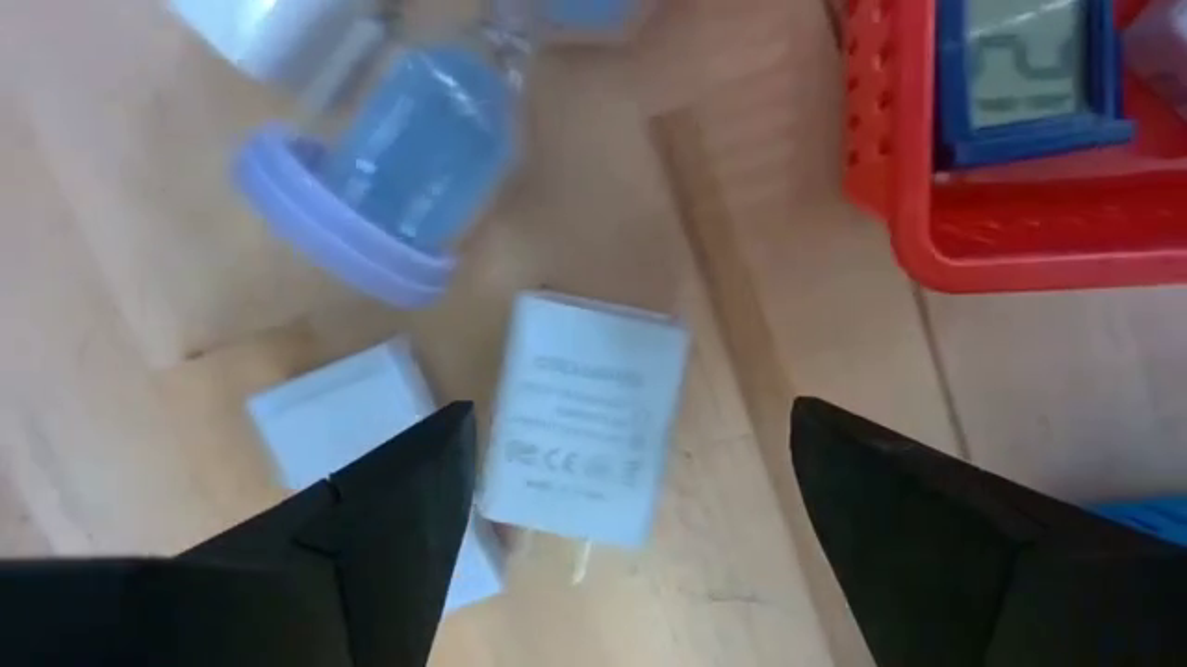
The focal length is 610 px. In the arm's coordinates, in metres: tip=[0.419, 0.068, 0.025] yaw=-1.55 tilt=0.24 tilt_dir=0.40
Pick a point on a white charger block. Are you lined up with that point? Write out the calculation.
White charger block: pixel (579, 445)
Going straight down, the gripper lands at: (648, 413)
Gap right in the picture ~ -0.014 m
Gap up in the picture ~ -0.007 m
Picture right, in the arm's axes = (cos(yaw), sin(yaw)) = (cos(-1.55), sin(-1.55)) = (0.021, -1.000)
Picture up, in the arm's axes = (-sin(yaw), cos(yaw)) = (1.000, 0.021)
Move = gap right * picture right + gap up * picture up = -0.014 * (0.021, -1.000) + (-0.007) * (1.000, 0.021) = (-0.007, 0.014) m
Goal = tip + move = (0.419, 0.068) + (-0.007, 0.014) = (0.412, 0.082) m
Distance to move = sqrt((-0.007)**2 + 0.014**2) = 0.016 m
Lined up (within 0.02 m)? 0.016 < 0.02, so yes
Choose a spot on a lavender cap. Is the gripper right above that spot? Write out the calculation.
Lavender cap: pixel (340, 228)
Going straight down, the gripper lands at: (648, 413)
Gap right in the picture ~ -0.051 m
Gap up in the picture ~ 0.035 m
Picture right, in the arm's axes = (cos(yaw), sin(yaw)) = (cos(-1.55), sin(-1.55)) = (0.021, -1.000)
Picture up, in the arm's axes = (-sin(yaw), cos(yaw)) = (1.000, 0.021)
Move = gap right * picture right + gap up * picture up = -0.051 * (0.021, -1.000) + 0.035 * (1.000, 0.021) = (0.034, 0.052) m
Goal = tip + move = (0.419, 0.068) + (0.034, 0.052) = (0.453, 0.120) m
Distance to move = sqrt(0.034**2 + 0.052**2) = 0.062 m
Lined up (within 0.02 m)? 0.062 >= 0.02, so no
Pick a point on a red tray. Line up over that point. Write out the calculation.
Red tray: pixel (1013, 204)
Going straight down, the gripper lands at: (648, 413)
Gap right in the picture ~ 0.065 m
Gap up in the picture ~ 0.041 m
Picture right, in the arm's axes = (cos(yaw), sin(yaw)) = (cos(-1.55), sin(-1.55)) = (0.021, -1.000)
Picture up, in the arm's axes = (-sin(yaw), cos(yaw)) = (1.000, 0.021)
Move = gap right * picture right + gap up * picture up = 0.065 * (0.021, -1.000) + 0.041 * (1.000, 0.021) = (0.042, -0.064) m
Goal = tip + move = (0.419, 0.068) + (0.042, -0.064) = (0.461, 0.004) m
Distance to move = sqrt(0.042**2 + (-0.064)**2) = 0.077 m
Lined up already (within 0.02 m)? 0.077 >= 0.02, so no
